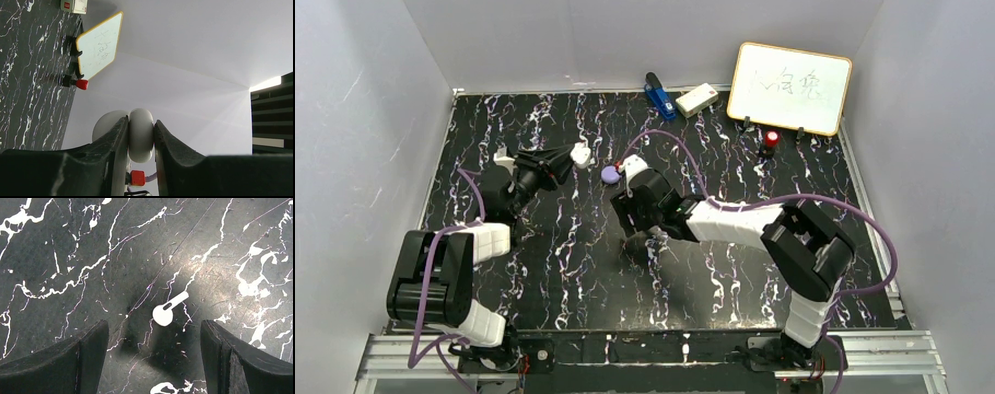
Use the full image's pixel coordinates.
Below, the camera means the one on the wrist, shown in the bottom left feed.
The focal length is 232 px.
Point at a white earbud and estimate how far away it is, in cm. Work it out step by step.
Location: (169, 311)
Opposite edges: (155, 321), (186, 291)
Size in pixels = sqrt((186 - 155)^2 + (321 - 291)^2) = 43 px
Physical size: about 3.5 cm
Depth = focal length * physical size / size in pixels = 232 * 3.5 / 43 = 18.9 cm
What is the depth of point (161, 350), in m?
0.19
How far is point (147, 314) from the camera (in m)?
0.19
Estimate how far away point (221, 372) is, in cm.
9.8
